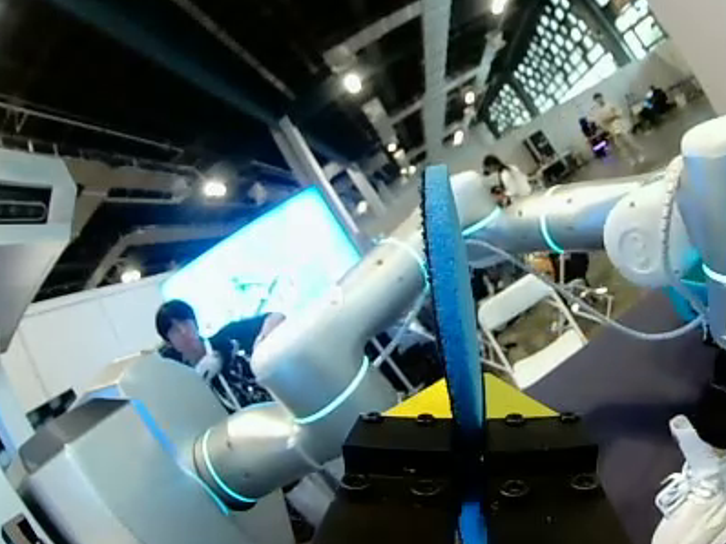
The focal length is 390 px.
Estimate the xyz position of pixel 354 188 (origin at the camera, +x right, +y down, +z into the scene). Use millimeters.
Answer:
(-190, -1604, 7439)

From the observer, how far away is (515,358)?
284.3cm

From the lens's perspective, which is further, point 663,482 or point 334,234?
point 334,234

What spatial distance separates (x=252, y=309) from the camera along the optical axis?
76.56 inches

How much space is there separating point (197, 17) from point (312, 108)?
2.915 m

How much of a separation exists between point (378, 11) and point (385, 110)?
2285 mm

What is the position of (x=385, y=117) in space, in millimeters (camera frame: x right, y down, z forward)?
(355, -3070, 7303)

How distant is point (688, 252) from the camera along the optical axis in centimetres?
22.4

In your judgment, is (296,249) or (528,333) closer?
(296,249)

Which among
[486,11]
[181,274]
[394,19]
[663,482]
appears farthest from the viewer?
[486,11]

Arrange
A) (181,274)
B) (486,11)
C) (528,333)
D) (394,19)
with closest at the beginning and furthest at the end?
(181,274) → (528,333) → (394,19) → (486,11)

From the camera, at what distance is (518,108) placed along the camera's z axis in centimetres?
685.1

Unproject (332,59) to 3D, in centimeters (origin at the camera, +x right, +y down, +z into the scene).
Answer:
(-70.9, -355.3, 588.6)

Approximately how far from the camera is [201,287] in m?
1.898

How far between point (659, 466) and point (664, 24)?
6.583m

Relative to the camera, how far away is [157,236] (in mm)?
5871

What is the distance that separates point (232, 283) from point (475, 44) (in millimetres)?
7249

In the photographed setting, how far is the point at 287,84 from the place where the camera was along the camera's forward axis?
6.123 m

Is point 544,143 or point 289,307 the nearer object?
point 289,307

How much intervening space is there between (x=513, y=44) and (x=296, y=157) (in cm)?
506.3

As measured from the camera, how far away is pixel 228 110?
5535mm

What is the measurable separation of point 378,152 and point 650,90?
5.540m

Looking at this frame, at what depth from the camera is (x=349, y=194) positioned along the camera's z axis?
7.429 m
